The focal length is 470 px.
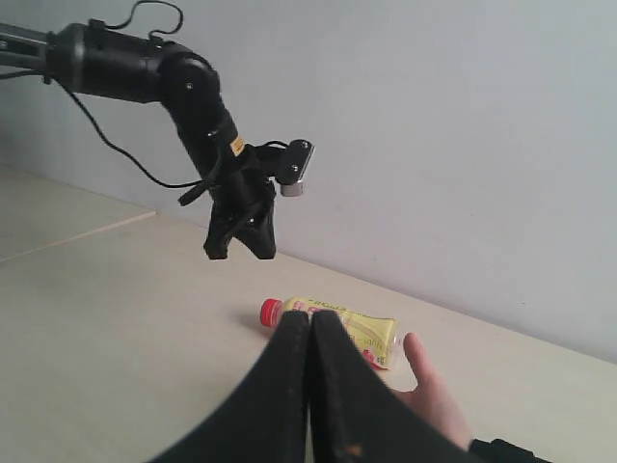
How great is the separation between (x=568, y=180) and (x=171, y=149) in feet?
2.628

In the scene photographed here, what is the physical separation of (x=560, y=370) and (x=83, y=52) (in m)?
0.701

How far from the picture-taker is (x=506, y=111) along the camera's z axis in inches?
27.03

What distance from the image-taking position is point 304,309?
67.0cm

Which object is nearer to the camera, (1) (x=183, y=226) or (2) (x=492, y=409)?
(2) (x=492, y=409)

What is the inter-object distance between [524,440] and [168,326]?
500 millimetres

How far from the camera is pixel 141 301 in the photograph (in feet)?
2.602

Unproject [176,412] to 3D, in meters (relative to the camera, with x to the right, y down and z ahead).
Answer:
(-0.152, 0.233, 0.560)

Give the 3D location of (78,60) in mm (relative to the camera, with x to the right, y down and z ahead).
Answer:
(-203, -136, 427)

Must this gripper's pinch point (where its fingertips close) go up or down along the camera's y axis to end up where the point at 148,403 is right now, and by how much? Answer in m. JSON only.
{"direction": "down", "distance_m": 0.194}

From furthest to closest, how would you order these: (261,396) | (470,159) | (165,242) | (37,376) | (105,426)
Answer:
(165,242) > (470,159) > (37,376) > (105,426) > (261,396)

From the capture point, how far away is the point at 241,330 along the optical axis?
2.373 feet

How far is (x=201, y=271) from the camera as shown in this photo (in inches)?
35.58

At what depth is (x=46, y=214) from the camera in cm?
114.5

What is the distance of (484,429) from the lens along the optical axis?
1.823ft

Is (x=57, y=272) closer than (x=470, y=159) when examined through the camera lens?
No

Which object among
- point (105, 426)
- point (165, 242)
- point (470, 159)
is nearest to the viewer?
point (105, 426)

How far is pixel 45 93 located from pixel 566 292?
129.3 centimetres

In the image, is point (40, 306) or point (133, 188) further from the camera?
point (133, 188)

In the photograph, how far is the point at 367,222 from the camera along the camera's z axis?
869 millimetres

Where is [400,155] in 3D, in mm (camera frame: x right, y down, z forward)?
(156, -95, 794)

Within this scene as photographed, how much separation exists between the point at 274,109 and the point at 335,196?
20.1 cm

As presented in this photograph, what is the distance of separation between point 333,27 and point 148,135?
1.760ft

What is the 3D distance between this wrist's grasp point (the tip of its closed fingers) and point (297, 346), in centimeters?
2.6

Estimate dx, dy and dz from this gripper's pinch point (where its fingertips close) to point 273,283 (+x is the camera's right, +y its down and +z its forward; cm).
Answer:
(-6.3, 9.5, 75.0)

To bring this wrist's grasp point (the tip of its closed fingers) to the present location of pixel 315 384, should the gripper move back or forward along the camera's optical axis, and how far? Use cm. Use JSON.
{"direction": "back", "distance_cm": 2.3}

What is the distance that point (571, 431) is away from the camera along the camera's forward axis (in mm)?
559
